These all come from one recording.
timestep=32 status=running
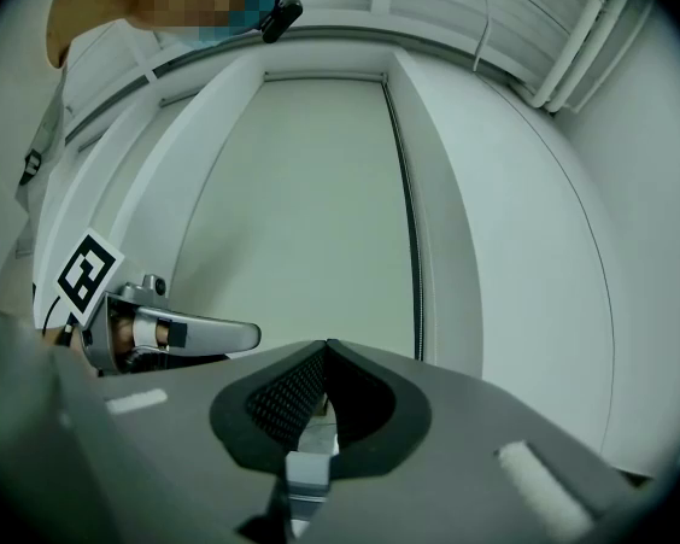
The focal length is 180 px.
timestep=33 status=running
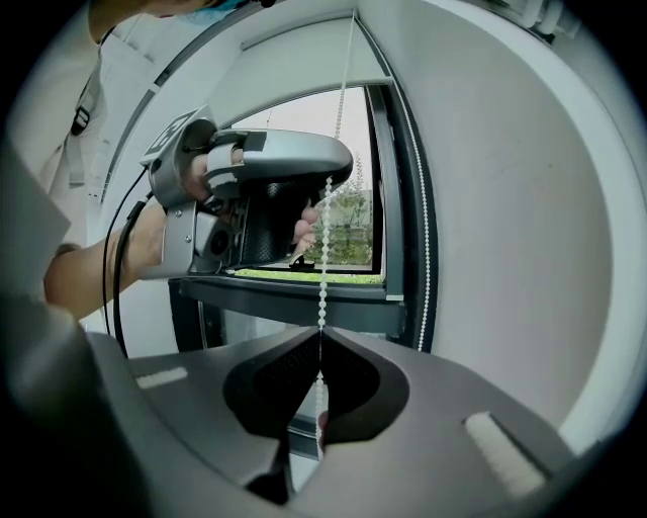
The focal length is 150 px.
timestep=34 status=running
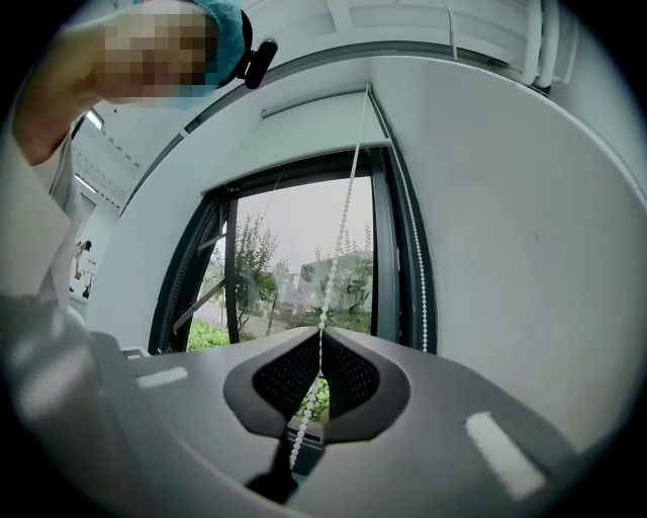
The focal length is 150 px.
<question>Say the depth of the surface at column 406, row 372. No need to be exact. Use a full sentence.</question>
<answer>From where the picture was taken, the surface at column 406, row 372 is about 5 centimeters away.</answer>
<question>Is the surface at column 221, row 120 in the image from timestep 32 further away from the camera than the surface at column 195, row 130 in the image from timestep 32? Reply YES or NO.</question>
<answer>YES.</answer>
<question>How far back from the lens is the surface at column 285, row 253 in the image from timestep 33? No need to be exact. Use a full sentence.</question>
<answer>The camera sees the surface at column 285, row 253 in the image from timestep 33 at a depth of 13 centimeters.</answer>
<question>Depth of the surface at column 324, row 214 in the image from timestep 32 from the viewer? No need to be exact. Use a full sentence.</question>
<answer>The surface at column 324, row 214 in the image from timestep 32 sits 53 centimeters from the camera.</answer>
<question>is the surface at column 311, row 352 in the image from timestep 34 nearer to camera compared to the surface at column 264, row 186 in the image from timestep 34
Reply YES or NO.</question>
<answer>YES.</answer>
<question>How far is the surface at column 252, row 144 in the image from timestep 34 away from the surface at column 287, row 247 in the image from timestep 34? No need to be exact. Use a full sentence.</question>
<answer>The actual distance between the surface at column 252, row 144 in the image from timestep 34 and the surface at column 287, row 247 in the image from timestep 34 is close to 54 centimeters.</answer>
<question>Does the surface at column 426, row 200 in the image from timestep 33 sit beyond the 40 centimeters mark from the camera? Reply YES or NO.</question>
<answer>NO.</answer>
